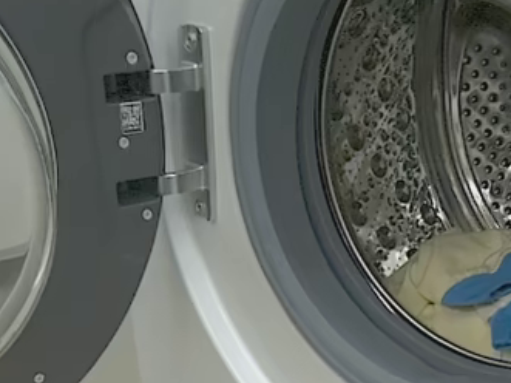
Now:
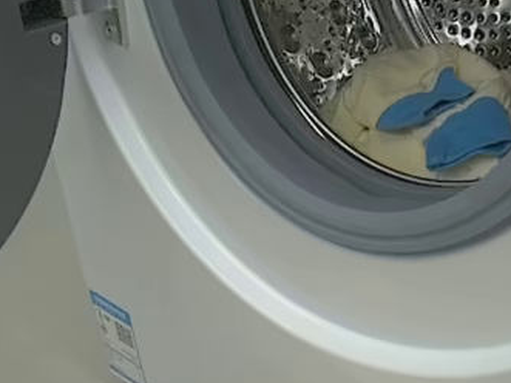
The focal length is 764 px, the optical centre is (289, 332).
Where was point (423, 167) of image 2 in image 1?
[489, 345]
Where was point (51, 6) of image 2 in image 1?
[148, 186]
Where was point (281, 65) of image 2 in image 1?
[351, 239]
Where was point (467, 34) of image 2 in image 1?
out of view
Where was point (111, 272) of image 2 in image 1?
out of view
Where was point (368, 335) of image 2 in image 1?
out of view
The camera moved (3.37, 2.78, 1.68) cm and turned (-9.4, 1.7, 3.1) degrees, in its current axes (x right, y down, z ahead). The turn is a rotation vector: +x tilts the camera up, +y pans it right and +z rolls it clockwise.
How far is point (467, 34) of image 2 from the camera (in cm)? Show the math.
Same point in image 1: out of view, so can't triangulate
Depth ≈ 67.2 cm
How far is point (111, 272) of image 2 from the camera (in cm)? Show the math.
Same point in image 1: out of view, so can't triangulate
Depth ≈ 70.9 cm
